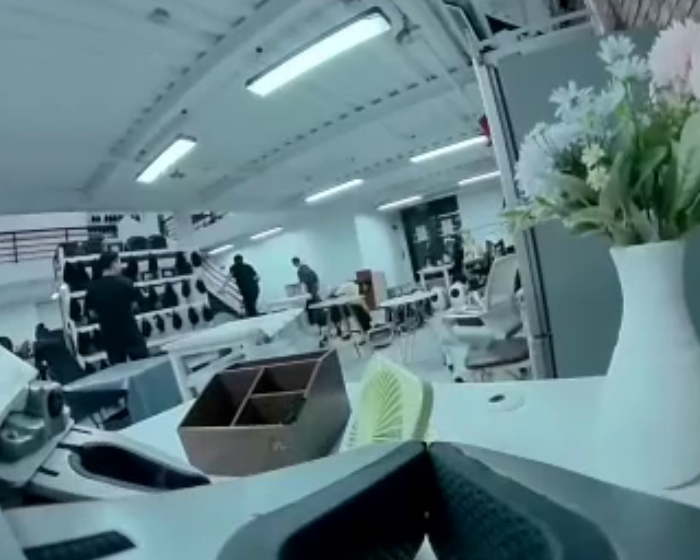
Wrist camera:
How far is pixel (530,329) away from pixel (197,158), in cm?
445.7 cm.
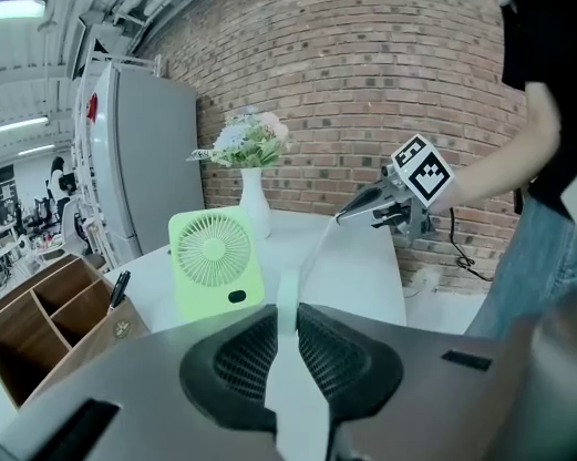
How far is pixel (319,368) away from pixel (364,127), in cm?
80.1 cm.
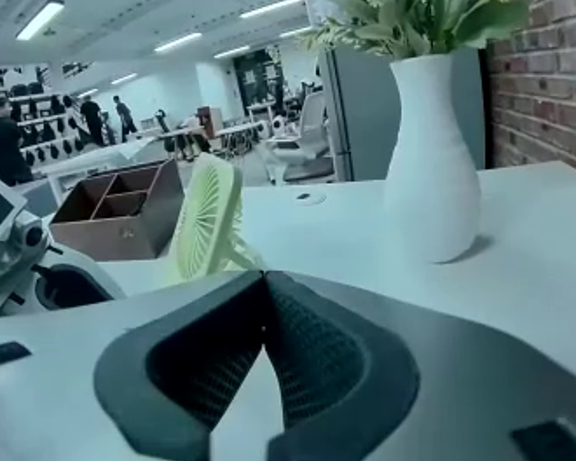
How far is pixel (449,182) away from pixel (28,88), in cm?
563.3 cm.
